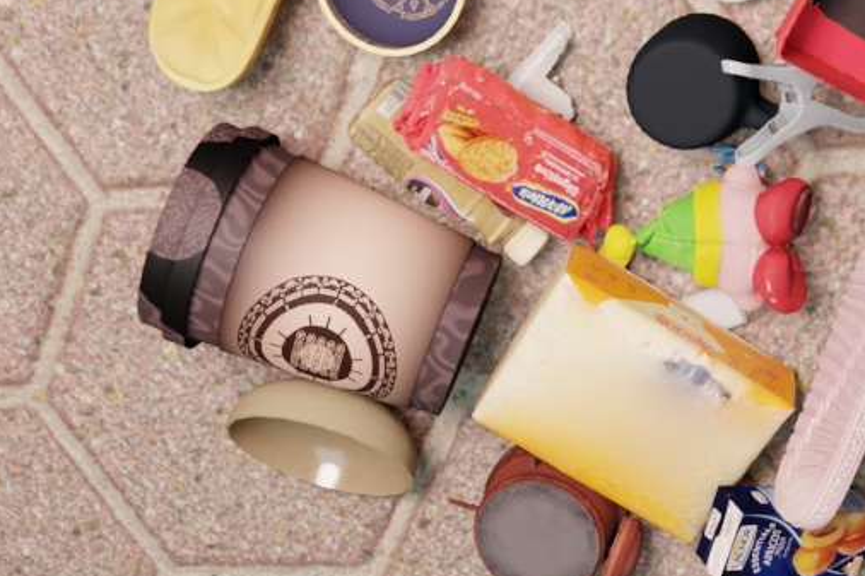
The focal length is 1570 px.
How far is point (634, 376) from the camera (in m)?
1.119
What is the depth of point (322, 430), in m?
1.198
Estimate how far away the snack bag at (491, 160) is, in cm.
111.3
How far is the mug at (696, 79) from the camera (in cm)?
108.3
